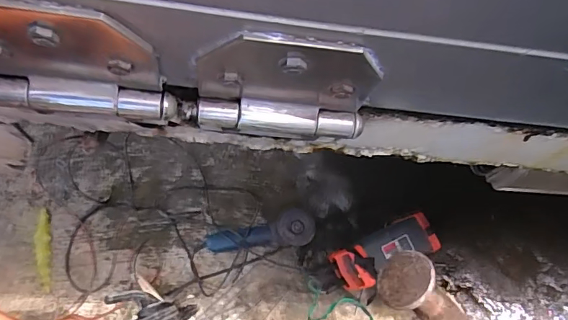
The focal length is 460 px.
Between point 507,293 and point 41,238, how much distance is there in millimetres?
1325

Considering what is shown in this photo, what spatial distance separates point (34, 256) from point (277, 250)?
2.219 feet

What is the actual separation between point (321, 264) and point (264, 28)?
3.641ft

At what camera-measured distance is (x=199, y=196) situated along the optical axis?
1.295 metres

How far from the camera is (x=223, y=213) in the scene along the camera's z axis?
1.280 metres

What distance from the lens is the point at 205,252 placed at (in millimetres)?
1255

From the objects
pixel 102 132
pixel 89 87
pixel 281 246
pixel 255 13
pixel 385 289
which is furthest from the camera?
pixel 281 246

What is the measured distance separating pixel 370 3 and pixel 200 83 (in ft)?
0.391

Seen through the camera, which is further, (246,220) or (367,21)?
(246,220)

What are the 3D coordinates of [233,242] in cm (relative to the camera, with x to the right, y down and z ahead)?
(-13.1, 21.5, 120.5)

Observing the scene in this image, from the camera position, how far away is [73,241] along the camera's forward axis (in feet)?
4.251

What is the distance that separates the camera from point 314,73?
9.78 inches

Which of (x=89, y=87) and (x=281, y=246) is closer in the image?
(x=89, y=87)

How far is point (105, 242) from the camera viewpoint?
4.224 ft

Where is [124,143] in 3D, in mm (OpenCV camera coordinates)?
(-469, -48, 1357)

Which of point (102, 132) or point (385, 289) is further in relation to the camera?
point (102, 132)

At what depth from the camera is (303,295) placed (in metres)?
1.236

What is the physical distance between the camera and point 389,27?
21.2 centimetres

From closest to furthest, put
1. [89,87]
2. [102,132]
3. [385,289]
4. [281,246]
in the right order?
[89,87] < [385,289] < [102,132] < [281,246]

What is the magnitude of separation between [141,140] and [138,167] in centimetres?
7.9

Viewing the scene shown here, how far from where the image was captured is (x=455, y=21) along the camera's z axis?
0.208 metres

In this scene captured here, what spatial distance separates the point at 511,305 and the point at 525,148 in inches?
45.03

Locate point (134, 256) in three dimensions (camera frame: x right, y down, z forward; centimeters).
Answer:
(-41.2, 26.5, 127.2)
